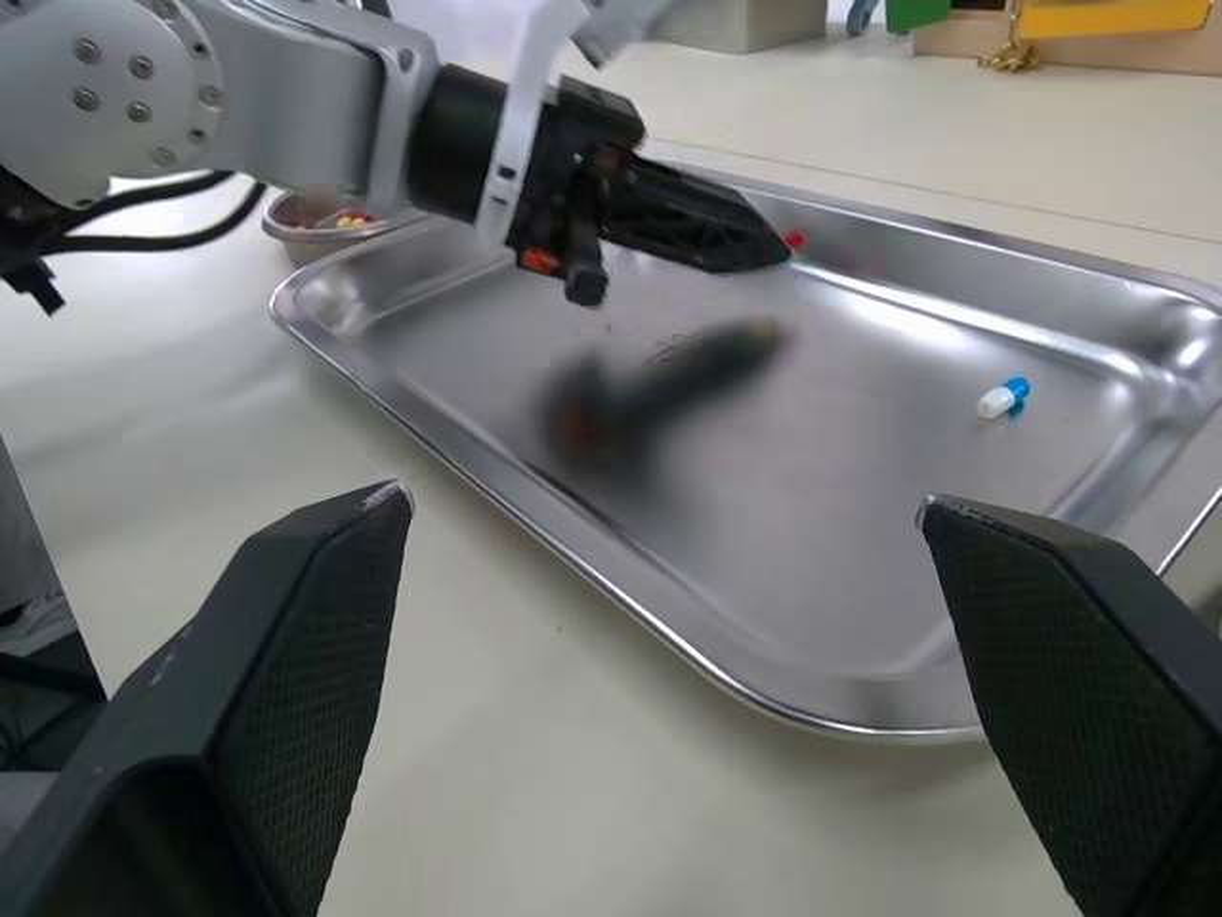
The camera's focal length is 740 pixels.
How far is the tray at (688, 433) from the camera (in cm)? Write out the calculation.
Actual span ≈ 24.9 cm
Endpoints: (314, 351), (1181, 543)
Apparent span = √((1181 − 314)² + (543 − 351)²) = 888 px
Distance from the camera = focal length × actual span ÷ apparent span = 740 × 24.9 ÷ 888 = 20.8 cm
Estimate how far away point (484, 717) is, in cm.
15.7
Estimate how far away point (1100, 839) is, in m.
0.067
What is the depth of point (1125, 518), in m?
0.159
